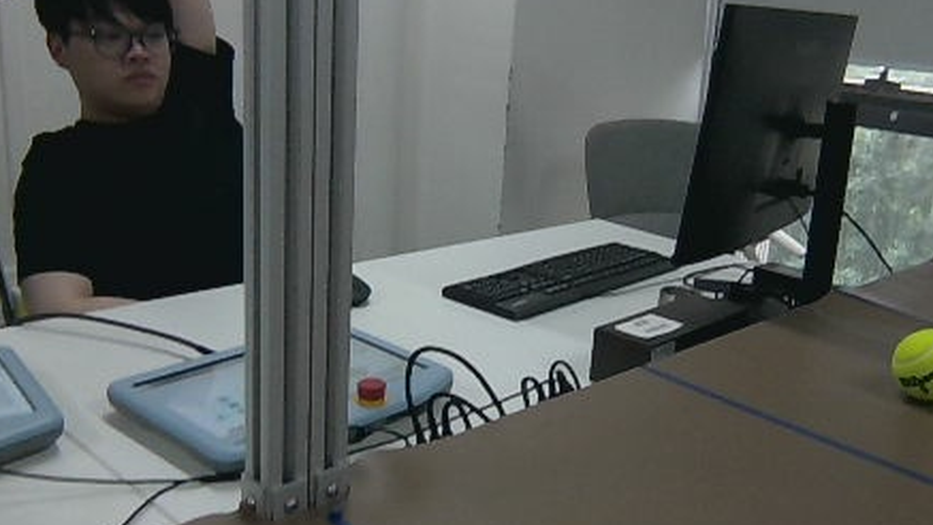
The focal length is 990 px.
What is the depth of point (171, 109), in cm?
158.8
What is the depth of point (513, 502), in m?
0.685
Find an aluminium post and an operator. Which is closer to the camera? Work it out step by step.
Aluminium post: pixel (299, 133), depth ≈ 57.0 cm
Operator: pixel (118, 176), depth ≈ 150.5 cm
Depths: 57.0 < 150.5
Closer: aluminium post
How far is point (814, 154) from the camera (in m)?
1.454
